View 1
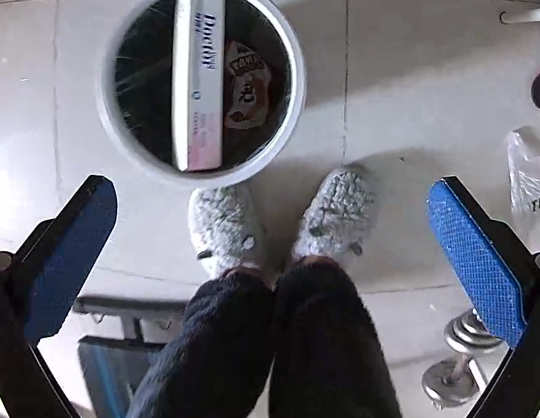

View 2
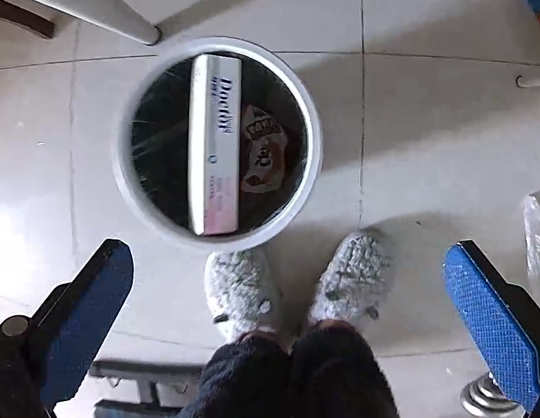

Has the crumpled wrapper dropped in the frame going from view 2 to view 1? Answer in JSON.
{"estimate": "no"}

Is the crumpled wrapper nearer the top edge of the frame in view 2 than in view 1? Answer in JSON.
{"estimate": "no"}

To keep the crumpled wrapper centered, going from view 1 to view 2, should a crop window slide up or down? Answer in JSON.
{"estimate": "down"}

